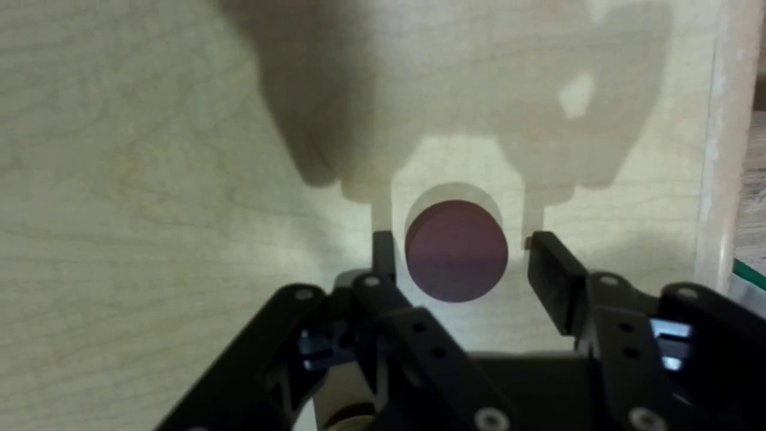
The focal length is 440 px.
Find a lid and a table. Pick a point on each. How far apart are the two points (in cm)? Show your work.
Lid: at (455, 250), depth ≈ 16.3 cm
Table: at (179, 269), depth ≈ 18.2 cm
Difference in the image plane ≈ 11.2 cm
Depth difference = 18.2 - 16.3 = 1.9 cm
Total distance = sqrt(difference in the image plane^2 + depth difference^2) = sqrt(11.2^2 + 1.9^2) = 11.4 cm
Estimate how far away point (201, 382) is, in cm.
8.6
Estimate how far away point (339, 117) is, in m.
0.166
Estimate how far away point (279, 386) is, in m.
0.095
